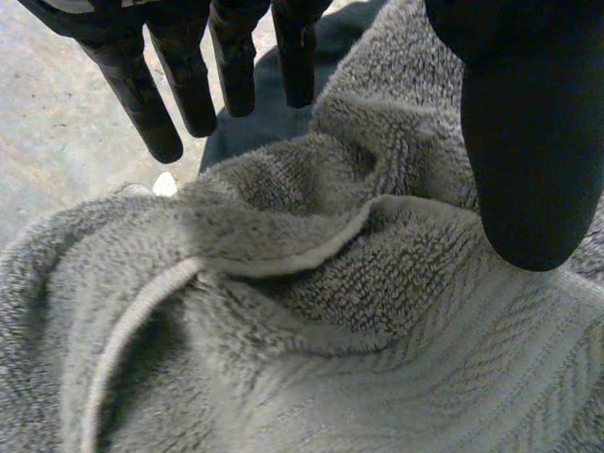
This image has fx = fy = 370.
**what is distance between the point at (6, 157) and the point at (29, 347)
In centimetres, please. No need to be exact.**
38 centimetres

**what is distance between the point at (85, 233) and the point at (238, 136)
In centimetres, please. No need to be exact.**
11 centimetres

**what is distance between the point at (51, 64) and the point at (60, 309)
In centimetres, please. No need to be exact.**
39 centimetres

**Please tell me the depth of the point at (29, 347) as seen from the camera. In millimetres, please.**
143 millimetres

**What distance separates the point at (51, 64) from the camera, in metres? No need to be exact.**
0.41 metres

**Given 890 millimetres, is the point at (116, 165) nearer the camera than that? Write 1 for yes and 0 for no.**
1

